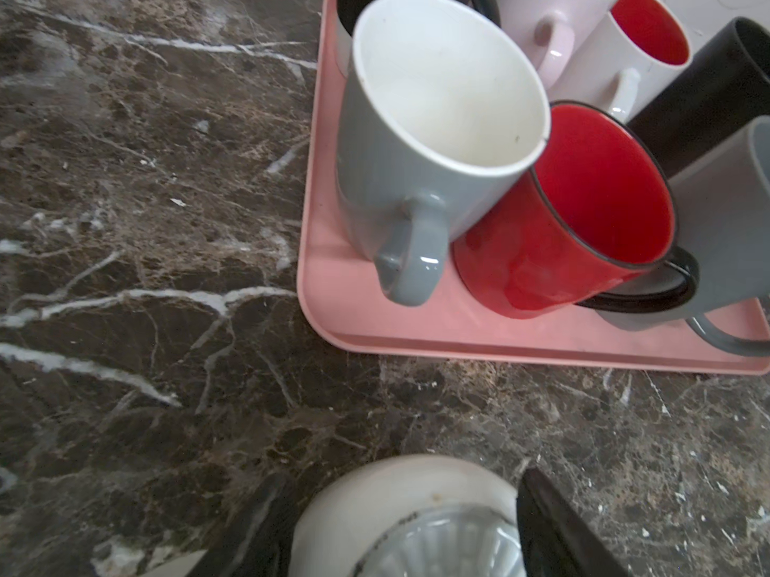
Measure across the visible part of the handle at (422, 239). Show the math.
Actual size: about 3.7 cm
Edges: (390, 299), (442, 204)
Size in pixels = sqrt((442 - 390)^2 + (299 - 204)^2) = 108 px
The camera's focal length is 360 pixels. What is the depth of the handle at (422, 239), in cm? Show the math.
Depth = focal length * actual size / size in pixels = 360 * 3.7 / 108 = 12.3 cm
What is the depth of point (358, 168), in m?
0.137
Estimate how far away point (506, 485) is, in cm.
10.8
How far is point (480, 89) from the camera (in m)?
0.157
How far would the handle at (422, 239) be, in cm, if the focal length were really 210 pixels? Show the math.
Depth = focal length * actual size / size in pixels = 210 * 3.7 / 108 = 7.2 cm
